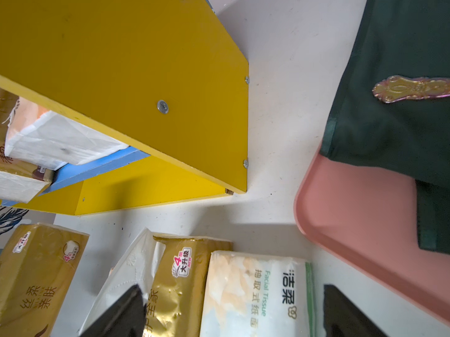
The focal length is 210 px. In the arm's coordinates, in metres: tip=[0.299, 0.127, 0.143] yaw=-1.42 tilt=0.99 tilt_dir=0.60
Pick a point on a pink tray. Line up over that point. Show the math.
Pink tray: at (354, 206)
Where the gripper would land: (290, 285)
Gap right in the image ≈ 0.050 m
Gap up in the image ≈ 0.061 m
Image right, in the arm's axes = (cos(yaw), sin(yaw)) = (cos(-1.42), sin(-1.42)) = (0.150, -0.989)
Image up, in the arm's axes = (-sin(yaw), cos(yaw)) = (0.989, 0.150)
Move = gap right × image right + gap up × image up = 0.050 × (0.150, -0.989) + 0.061 × (0.989, 0.150) = (0.068, -0.040) m
New position = tip + move = (0.299, 0.127) + (0.068, -0.040) = (0.367, 0.087) m
Length of the move = √(0.068² + (-0.040)²) = 0.079 m
Already lined up (within 0.02 m)? 0.079 ≥ 0.02, so no
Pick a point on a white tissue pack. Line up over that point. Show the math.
White tissue pack: at (257, 320)
Where the gripper would land: (290, 285)
Gap right in the image ≈ -0.027 m
Gap up in the image ≈ -0.023 m
Image right, in the arm's axes = (cos(yaw), sin(yaw)) = (cos(-1.42), sin(-1.42)) = (0.150, -0.989)
Image up, in the arm's axes = (-sin(yaw), cos(yaw)) = (0.989, 0.150)
Move = gap right × image right + gap up × image up = -0.027 × (0.150, -0.989) + (-0.023) × (0.989, 0.150) = (-0.027, 0.023) m
New position = tip + move = (0.299, 0.127) + (-0.027, 0.023) = (0.272, 0.150) m
Length of the move = √((-0.027)² + 0.023²) = 0.035 m
Already lined up (within 0.02 m)? 0.035 ≥ 0.02, so no
